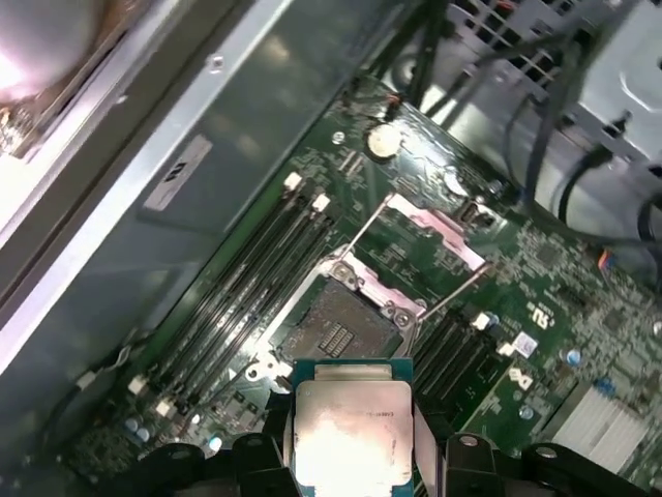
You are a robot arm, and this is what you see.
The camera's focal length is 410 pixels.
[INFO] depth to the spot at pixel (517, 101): 26.7 centimeters.
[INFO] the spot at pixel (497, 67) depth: 26.5 centimeters.
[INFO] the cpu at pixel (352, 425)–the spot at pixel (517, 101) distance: 23.2 centimeters.
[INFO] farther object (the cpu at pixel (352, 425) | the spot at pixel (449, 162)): The spot at pixel (449, 162).
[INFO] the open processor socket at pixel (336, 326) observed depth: 24.9 centimeters.
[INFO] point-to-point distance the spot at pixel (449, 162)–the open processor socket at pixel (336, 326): 12.3 centimeters.
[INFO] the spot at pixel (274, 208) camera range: 24.8 centimeters.
